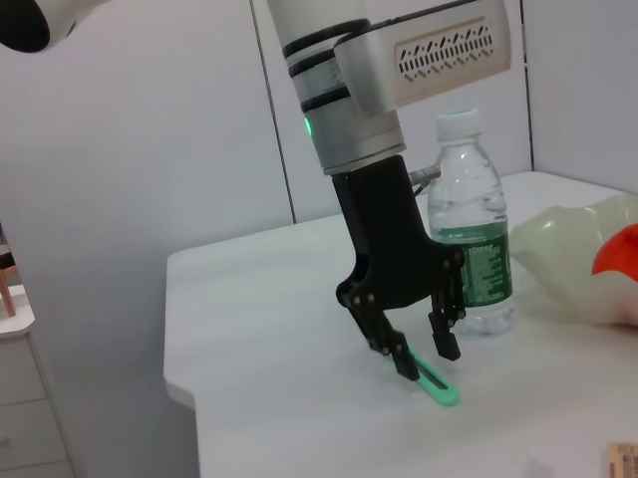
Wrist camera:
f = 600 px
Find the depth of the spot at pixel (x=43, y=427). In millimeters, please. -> Around 1383 millimeters
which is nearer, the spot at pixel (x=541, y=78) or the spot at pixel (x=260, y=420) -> The spot at pixel (x=260, y=420)
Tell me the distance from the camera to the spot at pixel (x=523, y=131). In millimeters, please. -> Around 971 millimeters
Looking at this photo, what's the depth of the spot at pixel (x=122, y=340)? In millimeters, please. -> Around 918 millimeters
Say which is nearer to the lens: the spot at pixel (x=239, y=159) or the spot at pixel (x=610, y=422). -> The spot at pixel (x=610, y=422)
